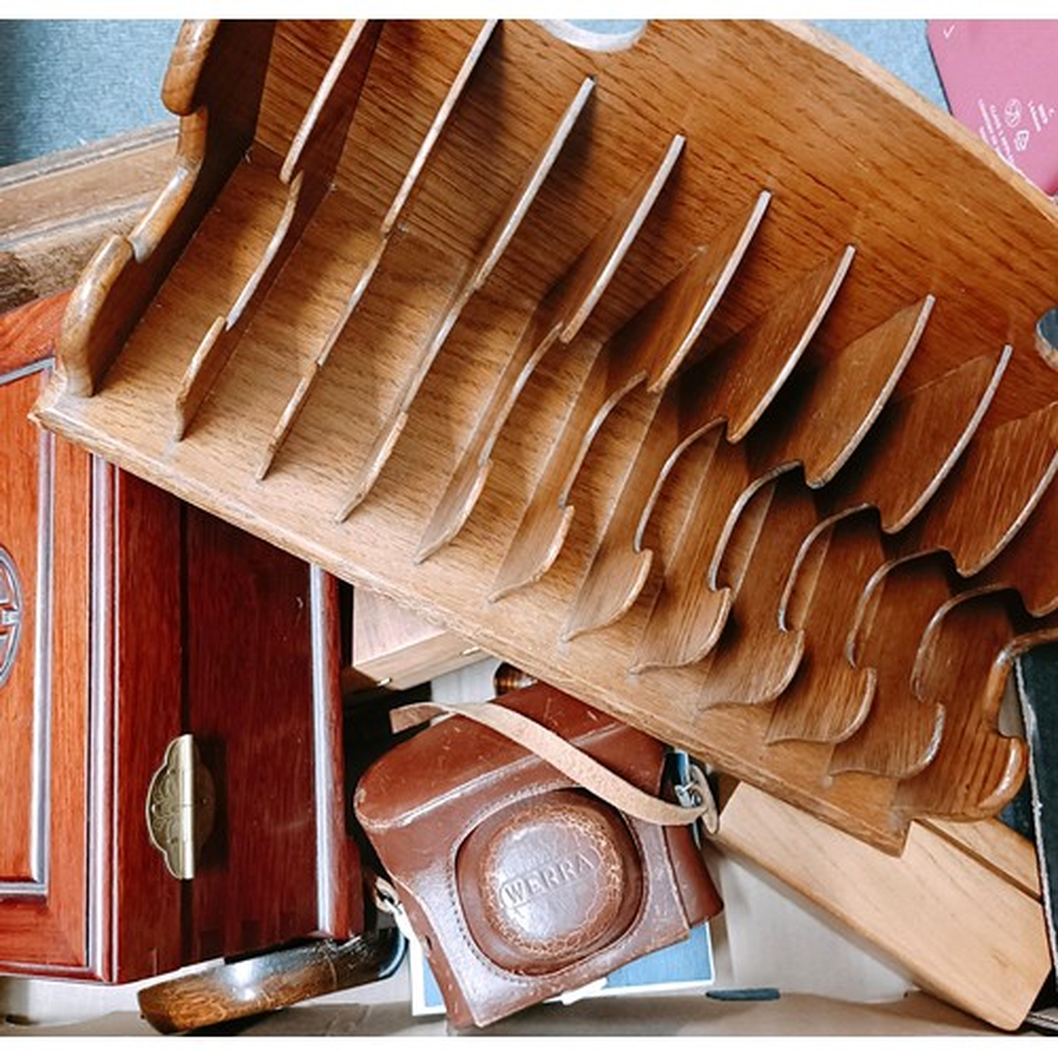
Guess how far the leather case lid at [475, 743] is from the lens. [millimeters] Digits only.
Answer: 658
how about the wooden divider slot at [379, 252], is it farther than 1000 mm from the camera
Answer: No
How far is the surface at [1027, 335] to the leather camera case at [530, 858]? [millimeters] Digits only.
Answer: 280
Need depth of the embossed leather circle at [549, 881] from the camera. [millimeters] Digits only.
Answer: 647
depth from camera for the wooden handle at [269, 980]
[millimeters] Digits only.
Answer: 643
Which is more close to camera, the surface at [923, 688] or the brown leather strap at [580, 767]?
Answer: surface at [923, 688]
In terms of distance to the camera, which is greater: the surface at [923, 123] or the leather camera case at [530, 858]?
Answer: leather camera case at [530, 858]
